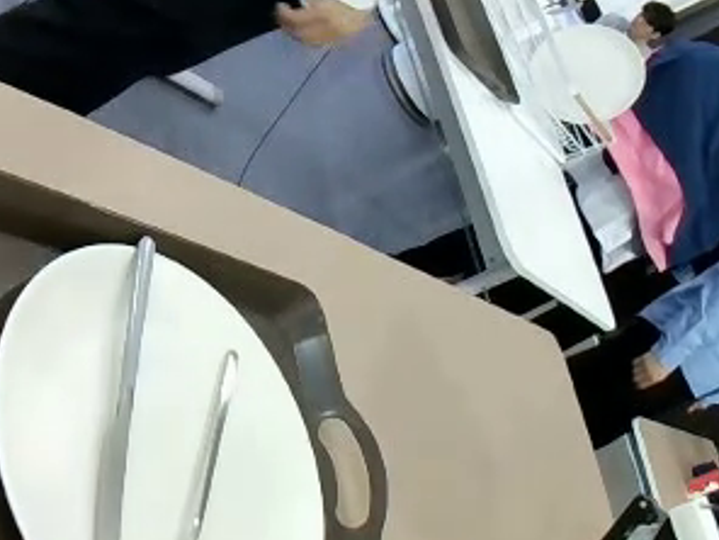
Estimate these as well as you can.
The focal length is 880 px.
Prompt: Tell me the distance from the camera to point (312, 453).
Response: 0.59 m.

Prompt: is point (654, 225) more distant from the lens than point (353, 142)
True or false?
Response: False.

Prompt: Let me know the depth of point (608, 198).
Response: 2.10 m.

Prompt: distance from camera to point (489, 159)?
Response: 1.44 m.

Prompt: In this picture, how far from the camera is point (678, 122)?
Response: 1.95 m.

Prompt: camera to point (280, 227) distance pls
Response: 0.73 m.

Prompt: Tell me how far it is between point (280, 227) and point (353, 142).
Response: 2.42 m.

